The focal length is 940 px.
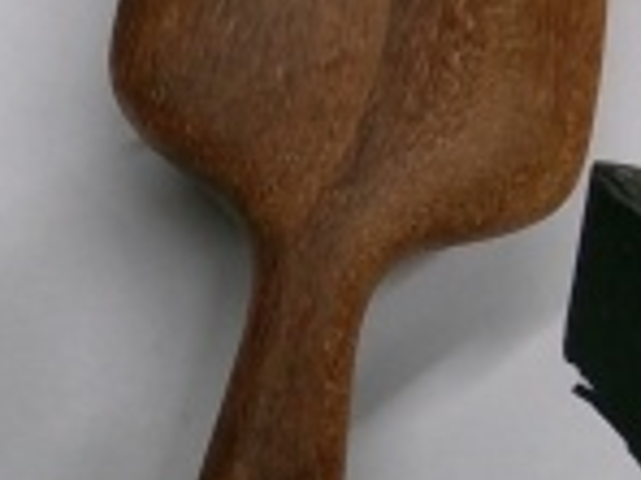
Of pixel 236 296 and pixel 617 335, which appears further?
pixel 236 296

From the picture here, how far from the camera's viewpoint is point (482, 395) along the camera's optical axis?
17.1 centimetres

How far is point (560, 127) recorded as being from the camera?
0.520ft

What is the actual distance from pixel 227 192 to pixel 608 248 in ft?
0.206

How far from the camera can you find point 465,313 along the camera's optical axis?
0.583 ft

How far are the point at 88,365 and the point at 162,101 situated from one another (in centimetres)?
4.7

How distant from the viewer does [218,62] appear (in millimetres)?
149

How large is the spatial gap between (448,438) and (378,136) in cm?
5.5

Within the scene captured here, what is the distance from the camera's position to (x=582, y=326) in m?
0.107

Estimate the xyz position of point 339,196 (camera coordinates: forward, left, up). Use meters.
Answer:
(0.145, -0.003, 0.007)

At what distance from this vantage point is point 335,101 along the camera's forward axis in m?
0.148

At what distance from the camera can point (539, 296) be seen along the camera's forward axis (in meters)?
0.182

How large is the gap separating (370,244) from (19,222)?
2.60 inches

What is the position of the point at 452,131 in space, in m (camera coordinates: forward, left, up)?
(0.151, -0.020, 0.017)

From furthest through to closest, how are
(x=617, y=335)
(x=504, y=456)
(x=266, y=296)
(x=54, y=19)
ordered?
(x=54, y=19) → (x=504, y=456) → (x=266, y=296) → (x=617, y=335)

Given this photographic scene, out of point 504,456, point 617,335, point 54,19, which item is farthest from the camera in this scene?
point 54,19

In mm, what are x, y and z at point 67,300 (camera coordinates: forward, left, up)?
(163, 45, -11)

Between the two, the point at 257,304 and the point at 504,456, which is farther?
the point at 504,456

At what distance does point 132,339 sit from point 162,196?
0.029 m

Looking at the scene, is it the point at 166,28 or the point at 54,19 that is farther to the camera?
the point at 54,19

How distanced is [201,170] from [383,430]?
5.5cm

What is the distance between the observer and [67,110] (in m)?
0.179

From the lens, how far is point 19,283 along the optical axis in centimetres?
16.2
